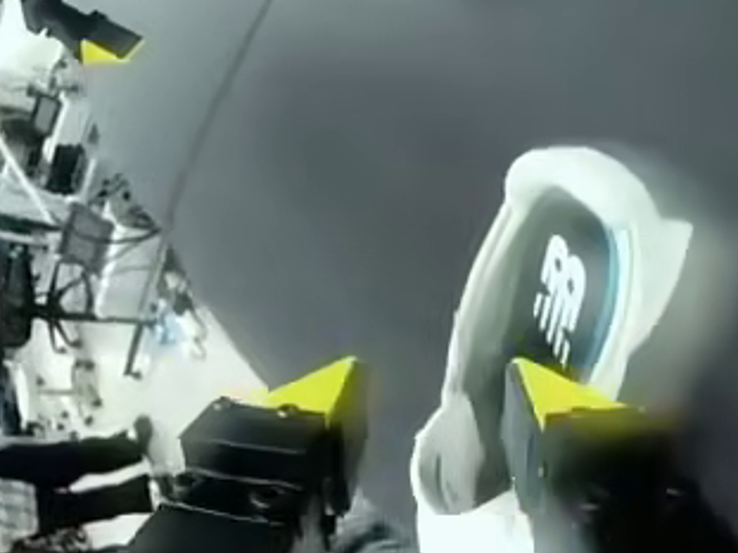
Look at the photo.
Q1. Quick one: depth of the spot at pixel (342, 255), in centimeters?
A1. 39.6cm.

Q2. Quick one: depth of the spot at pixel (596, 160), in centimeters?
A2. 17.8cm.

Q3. Quick one: depth of the spot at pixel (107, 103), in centimeters?
A3. 81.2cm.

